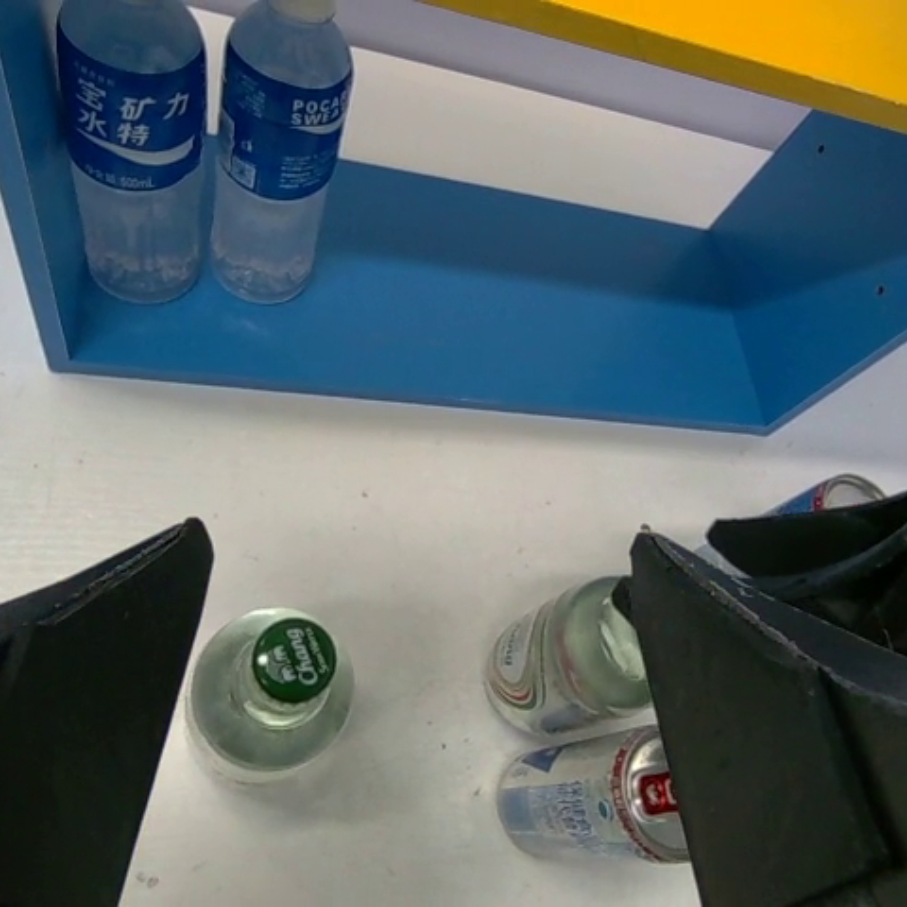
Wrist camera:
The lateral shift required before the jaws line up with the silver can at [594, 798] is 2.6 inches to the right.
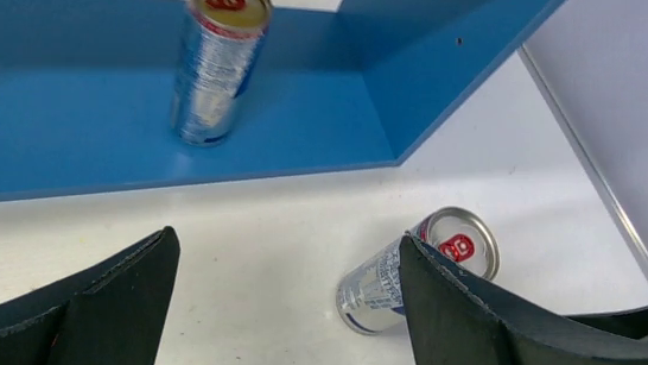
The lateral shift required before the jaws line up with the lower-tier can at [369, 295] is 2.0 inches to the right.
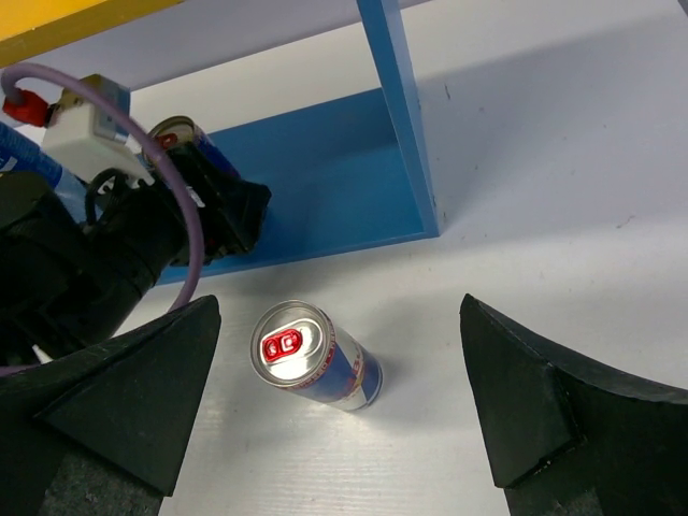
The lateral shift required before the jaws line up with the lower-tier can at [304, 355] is 0.9 inches to the left.
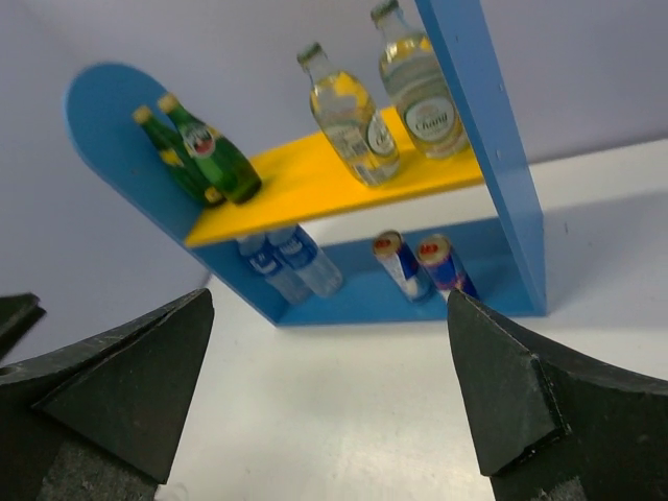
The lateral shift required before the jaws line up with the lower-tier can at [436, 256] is 5.1 inches to the right.
